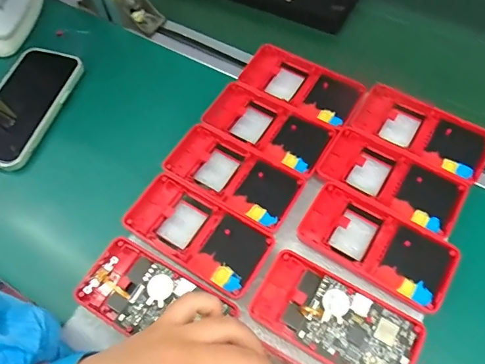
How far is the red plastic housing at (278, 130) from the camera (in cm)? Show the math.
Opposite edges: (215, 100), (324, 148)
Real size ≈ 11.9 cm
Size in the image = √((324 - 215)² + (148 - 100)²) = 119 px
Focal length ≈ 390 px
Distance from the camera = focal length · real size / size in the image = 390 · 11.9 / 119 = 39.0 cm
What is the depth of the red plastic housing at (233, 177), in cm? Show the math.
Opposite edges: (178, 142), (289, 206)
Real size ≈ 11.9 cm
Size in the image = √((289 - 178)² + (206 - 142)²) = 128 px
Distance from the camera = focal length · real size / size in the image = 390 · 11.9 / 128 = 36.3 cm
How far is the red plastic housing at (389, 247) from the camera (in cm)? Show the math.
Opposite edges: (310, 205), (449, 285)
Real size ≈ 13.4 cm
Size in the image = √((449 - 310)² + (285 - 205)²) = 160 px
Distance from the camera = focal length · real size / size in the image = 390 · 13.4 / 160 = 32.7 cm
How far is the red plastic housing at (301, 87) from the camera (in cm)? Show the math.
Opposite edges: (249, 60), (354, 106)
Real size ≈ 12.0 cm
Size in the image = √((354 - 249)² + (106 - 60)²) = 115 px
Distance from the camera = focal length · real size / size in the image = 390 · 12.0 / 115 = 40.7 cm
